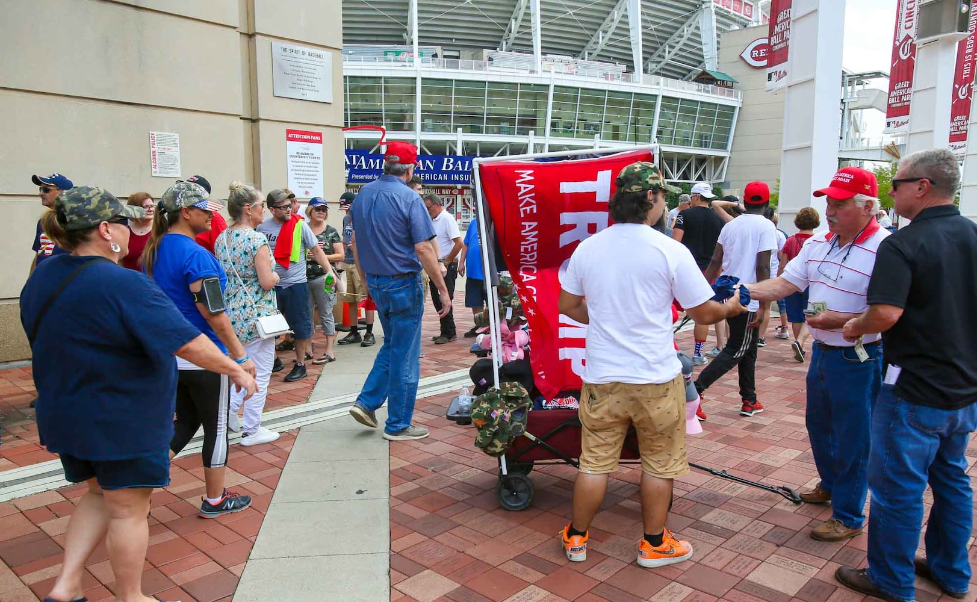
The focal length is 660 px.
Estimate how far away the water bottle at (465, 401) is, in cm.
437.5
